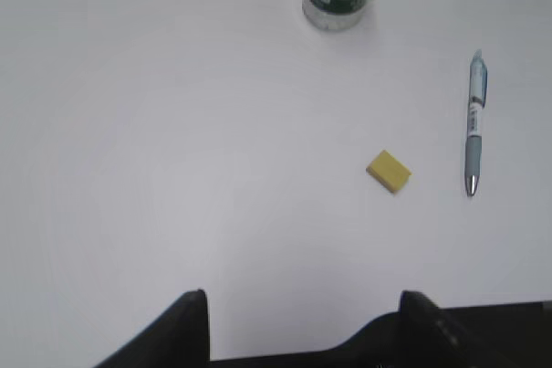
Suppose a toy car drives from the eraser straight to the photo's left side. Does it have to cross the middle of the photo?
yes
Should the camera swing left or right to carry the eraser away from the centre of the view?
left
